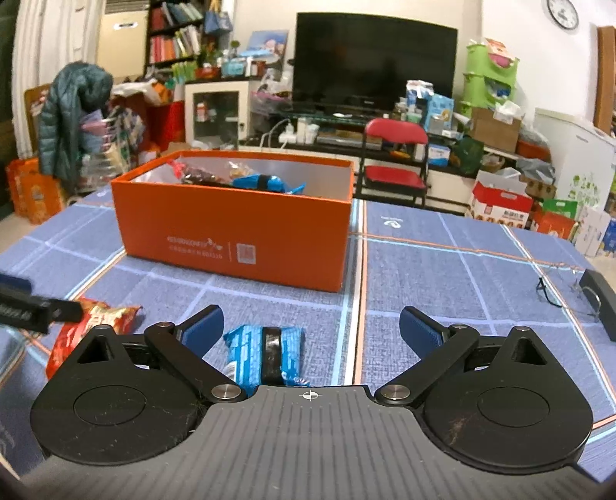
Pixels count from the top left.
[request] Check which of the surface at (373, 340) and the surface at (116, 77) is farther from the camera. Use a full sentence.
[reply] Between the surface at (373, 340) and the surface at (116, 77), the more distant from the lens is the surface at (116, 77).
[request] Where along the depth axis is the surface at (278, 86), counting from the camera? Use a full sentence.
[reply] In this image, the depth of the surface at (278, 86) is roughly 1.62 meters.
[request] Guess how far the surface at (502, 211) is from the lens. Use a full sentence.
[reply] The z-distance from the camera to the surface at (502, 211) is 1.29 meters.
[request] Now find how far the surface at (116, 77) is from the surface at (373, 340). Use a full sentence.
[reply] The distance from the surface at (373, 340) to the surface at (116, 77) is 2.61 meters.
[request] Pick the nearer of the surface at (126, 301) and the surface at (282, 381). Use a full sentence.
[reply] Looking at the surface at (126, 301) and the surface at (282, 381), what sits nearer the lens is the surface at (282, 381).
[request] Please tell me the depth of the surface at (146, 75) as seen from the camera. Use a full sentence.
[reply] Looking through the camera, the surface at (146, 75) is about 1.74 meters away.
[request] how far between the surface at (126, 301) and the surface at (282, 381)
Use a full sentence.
[reply] The segment joining the surface at (126, 301) and the surface at (282, 381) has a length of 0.20 meters.
